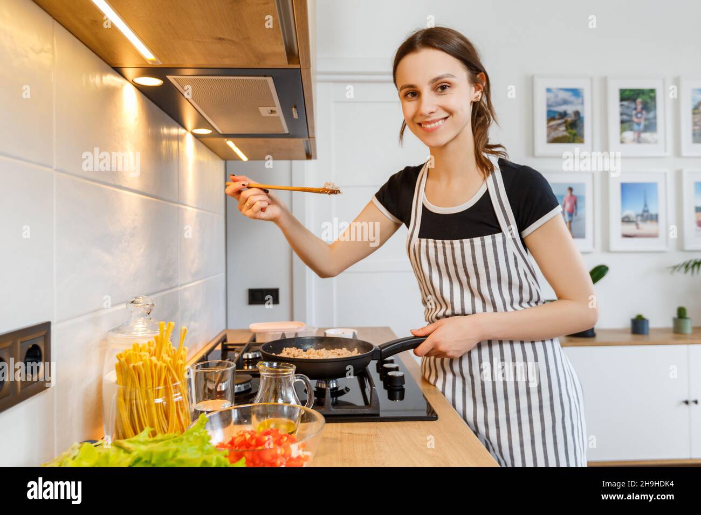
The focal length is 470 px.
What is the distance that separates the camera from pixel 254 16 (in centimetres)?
73

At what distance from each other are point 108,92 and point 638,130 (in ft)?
8.74

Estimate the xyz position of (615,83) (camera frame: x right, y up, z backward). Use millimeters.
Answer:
(1439, 947, -2541)

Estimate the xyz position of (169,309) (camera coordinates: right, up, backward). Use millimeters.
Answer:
(-499, -144, -1292)

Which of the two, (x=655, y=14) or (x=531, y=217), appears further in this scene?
(x=655, y=14)

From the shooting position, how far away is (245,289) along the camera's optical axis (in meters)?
2.26

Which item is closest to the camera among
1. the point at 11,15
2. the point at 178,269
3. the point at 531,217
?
the point at 11,15

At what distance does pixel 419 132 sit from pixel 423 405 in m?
0.63

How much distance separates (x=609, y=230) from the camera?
2.55 m

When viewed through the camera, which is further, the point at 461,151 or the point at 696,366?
the point at 696,366

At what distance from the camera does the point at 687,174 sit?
2.57 metres

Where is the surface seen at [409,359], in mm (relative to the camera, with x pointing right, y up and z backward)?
(204, -353, -1616)

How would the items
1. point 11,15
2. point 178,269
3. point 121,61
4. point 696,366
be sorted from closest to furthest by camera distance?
1. point 11,15
2. point 121,61
3. point 178,269
4. point 696,366

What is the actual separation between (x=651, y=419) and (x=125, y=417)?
2462mm

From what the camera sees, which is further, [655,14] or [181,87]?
[655,14]

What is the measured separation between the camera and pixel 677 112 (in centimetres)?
257

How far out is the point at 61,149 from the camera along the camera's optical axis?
0.72 metres

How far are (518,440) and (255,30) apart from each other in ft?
3.16

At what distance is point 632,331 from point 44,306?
8.56 feet

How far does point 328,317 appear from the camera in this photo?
2.43 meters

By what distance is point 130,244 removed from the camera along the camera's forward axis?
1.01 m

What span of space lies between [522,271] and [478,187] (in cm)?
23

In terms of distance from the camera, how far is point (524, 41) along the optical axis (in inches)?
99.7
